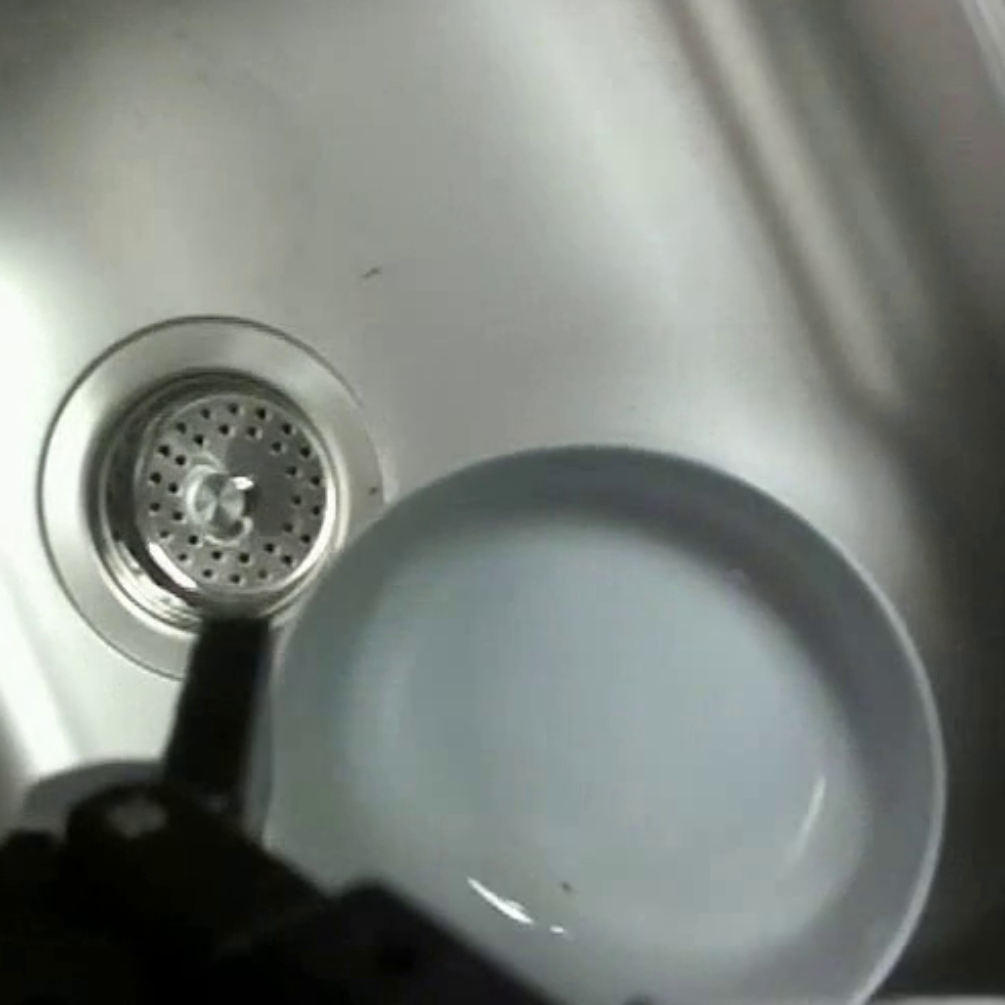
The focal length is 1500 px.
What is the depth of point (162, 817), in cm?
11.5
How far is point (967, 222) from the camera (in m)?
0.387
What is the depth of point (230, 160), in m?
0.463
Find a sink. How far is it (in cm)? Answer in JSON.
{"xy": [514, 148], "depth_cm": 44.3}
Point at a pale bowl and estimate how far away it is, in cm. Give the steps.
Pixel: (606, 723)
Edges: (332, 581), (935, 871)
Apparent span = sqrt((935 - 332)**2 + (871 - 581)**2) = 669 px
Physical span ~ 17.8 cm
Distance = focal length * physical span / apparent span = 1500 * 17.8 / 669 = 39.9 cm
